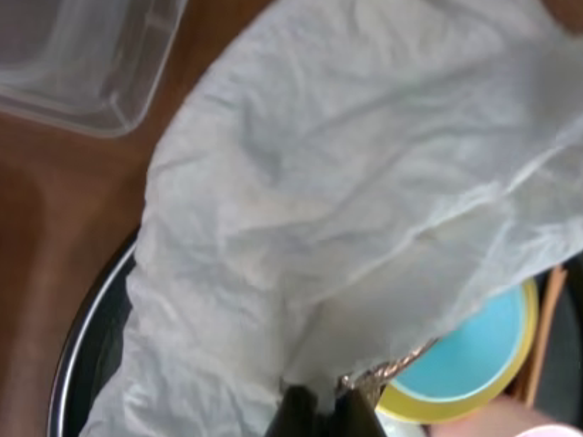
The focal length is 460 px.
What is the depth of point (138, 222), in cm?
26.2
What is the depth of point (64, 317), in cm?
25.7
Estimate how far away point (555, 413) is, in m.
0.33
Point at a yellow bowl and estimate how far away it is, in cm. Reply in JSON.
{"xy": [416, 412], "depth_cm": 23.8}
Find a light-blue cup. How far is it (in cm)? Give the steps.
Position in the image: (465, 362)
Opposite edges: (419, 399), (526, 312)
Size in the image = √((526 - 419)² + (399 - 312)²) = 138 px
Physical size ≈ 6.6 cm
Distance = focal length × physical size / size in the image = 460 × 6.6 / 138 = 22.0 cm
